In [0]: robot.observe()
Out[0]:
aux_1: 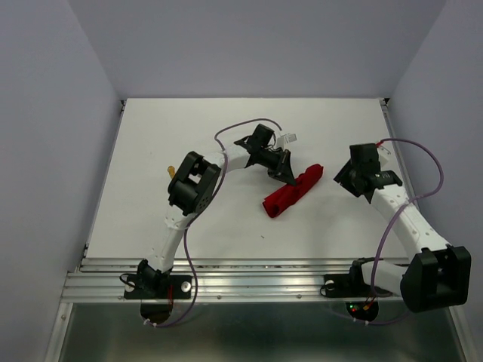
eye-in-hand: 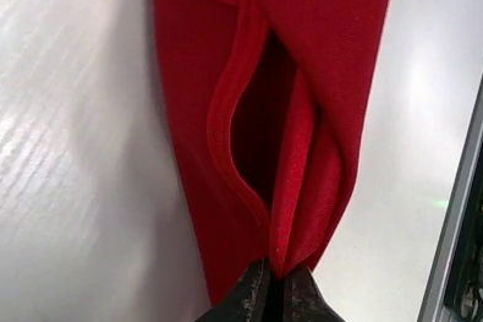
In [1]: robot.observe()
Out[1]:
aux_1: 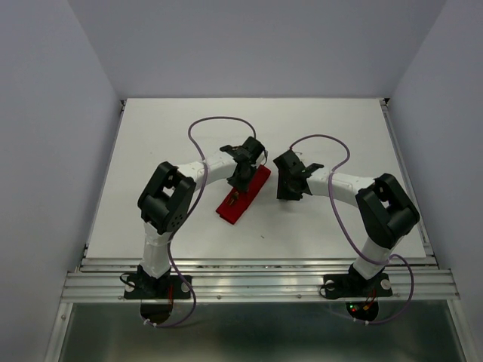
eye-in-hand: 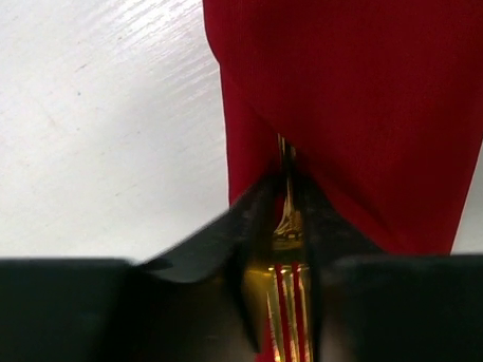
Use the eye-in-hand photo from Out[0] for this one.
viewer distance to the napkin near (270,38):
12.8 cm
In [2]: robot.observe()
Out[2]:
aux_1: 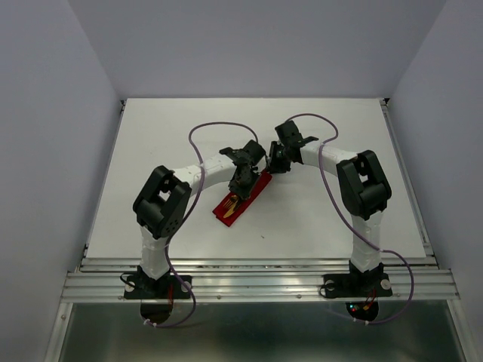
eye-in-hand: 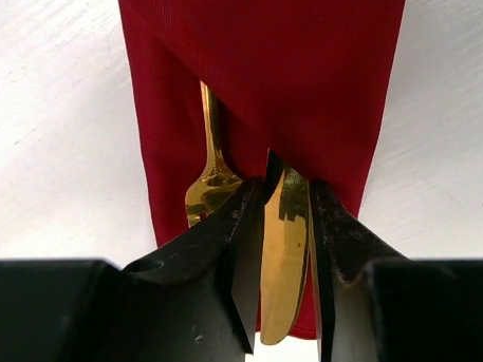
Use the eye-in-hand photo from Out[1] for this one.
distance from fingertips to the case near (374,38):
5.9 cm
